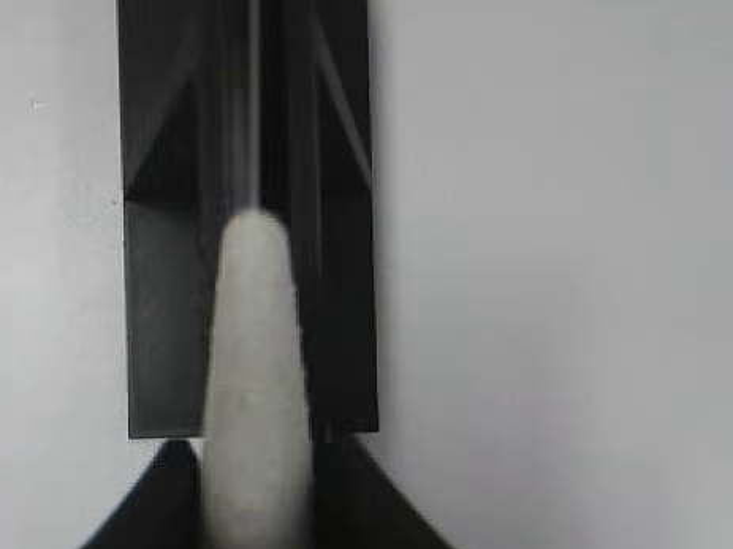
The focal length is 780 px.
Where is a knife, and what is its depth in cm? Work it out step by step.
Pixel: (254, 385)
Endpoints: (198, 477), (314, 477)
Size in pixels = 314 − 198 = 116 px
Real size ≈ 1.6 cm
Depth = focal length × real size ÷ size in pixels = 780 × 1.6 ÷ 116 = 10.8 cm
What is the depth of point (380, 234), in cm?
25.3
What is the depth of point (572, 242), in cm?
25.6
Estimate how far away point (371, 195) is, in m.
0.245
